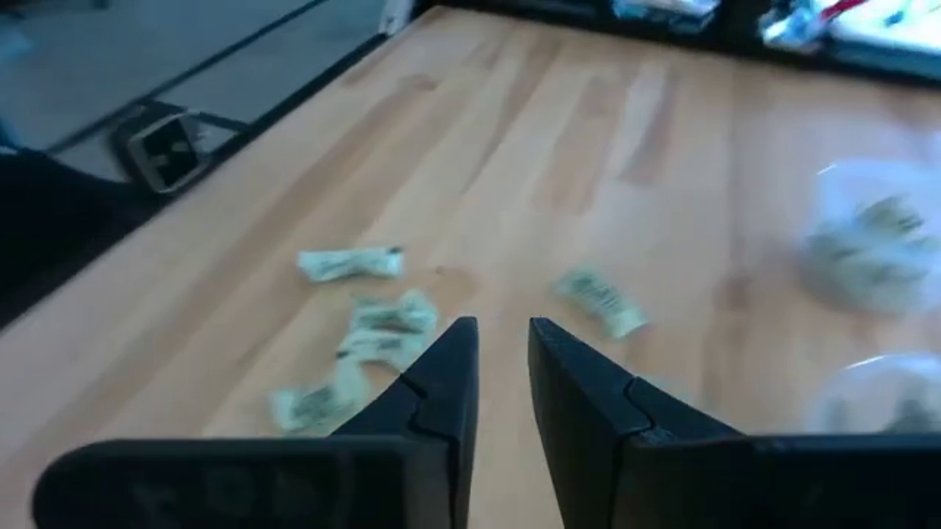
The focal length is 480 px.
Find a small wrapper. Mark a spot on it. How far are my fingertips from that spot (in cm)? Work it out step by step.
Where the fingertips would meet: at (513, 344), depth ~ 10.9 cm
Small wrapper: at (374, 262), depth ~ 29.2 cm
Forward = object depth - fingertip depth = 29.2 - 10.9 = 18.3 cm
Right of the fingertips ~ -6.7 cm
Down from the fingertips ~ -1.8 cm
Straight-line distance = sqrt(forward**2 + right**2 + down**2) = sqrt(18.3**2 + (-6.7)**2 + (-1.8)**2) = 19.6 cm
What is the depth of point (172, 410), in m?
0.232
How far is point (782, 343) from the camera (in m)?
0.268
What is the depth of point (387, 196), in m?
0.348
